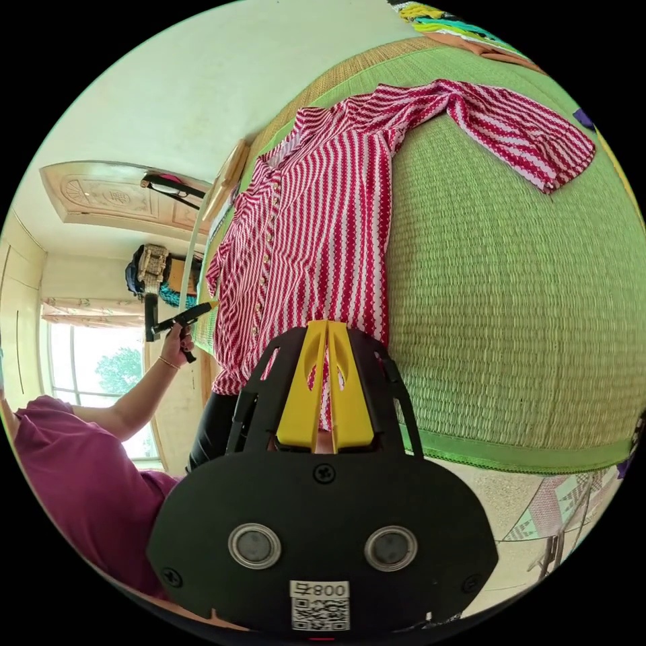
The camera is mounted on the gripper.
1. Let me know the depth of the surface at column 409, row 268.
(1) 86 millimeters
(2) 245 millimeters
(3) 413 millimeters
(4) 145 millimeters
(4)
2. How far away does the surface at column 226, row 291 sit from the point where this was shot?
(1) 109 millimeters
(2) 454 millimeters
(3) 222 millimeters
(2)
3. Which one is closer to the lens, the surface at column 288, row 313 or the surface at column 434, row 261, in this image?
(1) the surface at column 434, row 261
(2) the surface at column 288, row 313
(1)
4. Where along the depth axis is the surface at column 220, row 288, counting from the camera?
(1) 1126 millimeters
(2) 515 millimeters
(2)
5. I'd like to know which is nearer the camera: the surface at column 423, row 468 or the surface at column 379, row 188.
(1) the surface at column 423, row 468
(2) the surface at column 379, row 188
(1)
